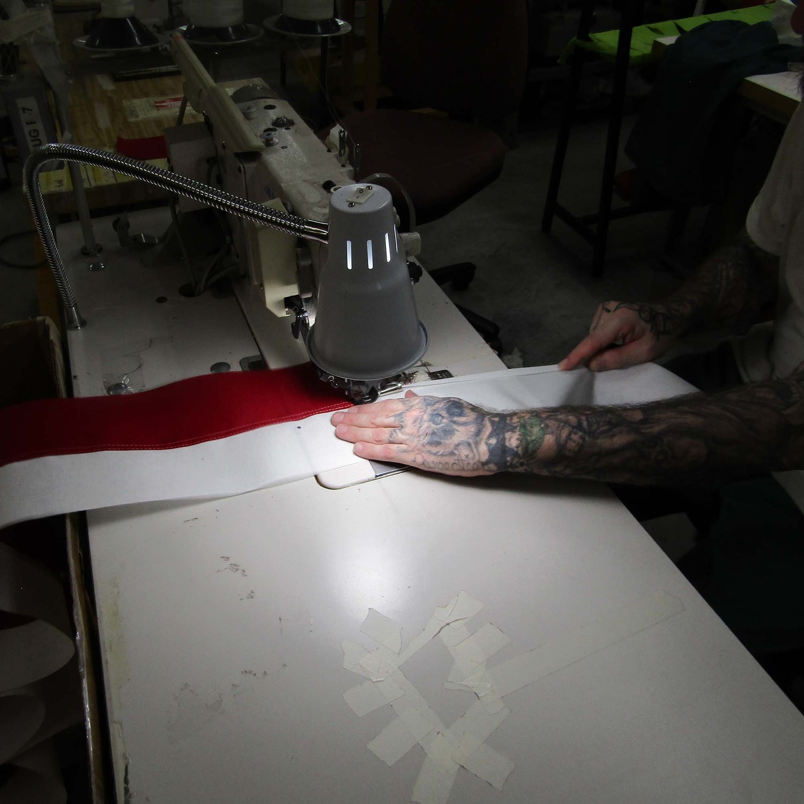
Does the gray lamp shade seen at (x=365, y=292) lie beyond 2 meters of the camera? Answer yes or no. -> no
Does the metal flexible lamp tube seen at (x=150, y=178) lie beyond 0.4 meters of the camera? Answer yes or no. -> yes
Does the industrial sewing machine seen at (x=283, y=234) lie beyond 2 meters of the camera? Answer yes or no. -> no
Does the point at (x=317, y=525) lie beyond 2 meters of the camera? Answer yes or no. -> no
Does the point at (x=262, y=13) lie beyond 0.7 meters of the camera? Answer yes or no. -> yes
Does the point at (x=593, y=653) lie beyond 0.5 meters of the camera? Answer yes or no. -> yes
